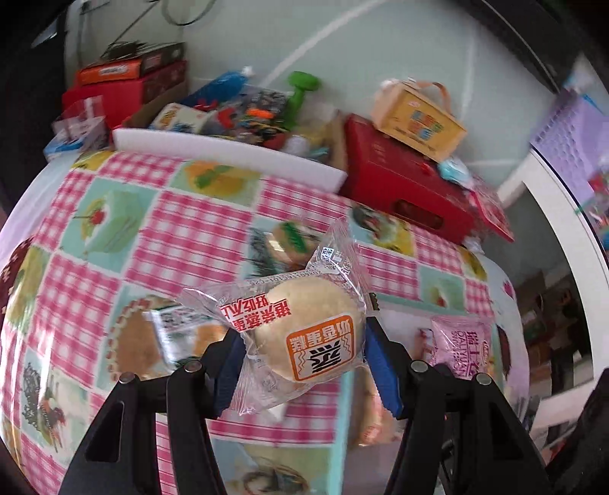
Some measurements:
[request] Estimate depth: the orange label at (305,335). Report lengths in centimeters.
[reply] The camera is 9.2 centimeters from the orange label at (305,335).
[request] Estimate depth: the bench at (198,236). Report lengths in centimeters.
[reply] The camera is 24.7 centimeters from the bench at (198,236).
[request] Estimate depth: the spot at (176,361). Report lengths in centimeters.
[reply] The camera is 16.0 centimeters from the spot at (176,361).
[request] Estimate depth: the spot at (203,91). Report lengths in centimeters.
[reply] The camera is 40.7 centimeters from the spot at (203,91).
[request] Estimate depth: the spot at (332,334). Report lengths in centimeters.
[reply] The camera is 9.5 centimeters from the spot at (332,334).
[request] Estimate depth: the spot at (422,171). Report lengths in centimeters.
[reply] The camera is 45.3 centimeters from the spot at (422,171).
